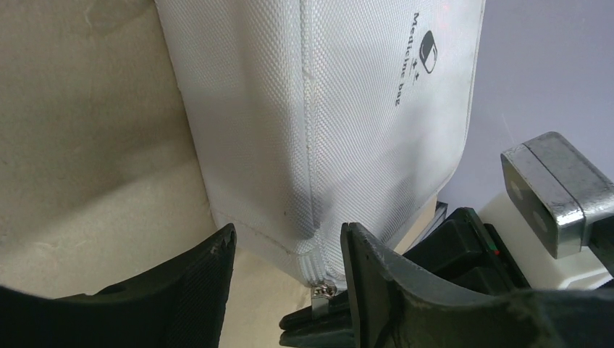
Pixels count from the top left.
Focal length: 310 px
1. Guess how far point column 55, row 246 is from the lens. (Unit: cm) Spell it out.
fourteen centimetres
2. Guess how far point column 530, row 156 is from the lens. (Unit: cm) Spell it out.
thirteen centimetres
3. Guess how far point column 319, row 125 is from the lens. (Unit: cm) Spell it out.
fourteen centimetres
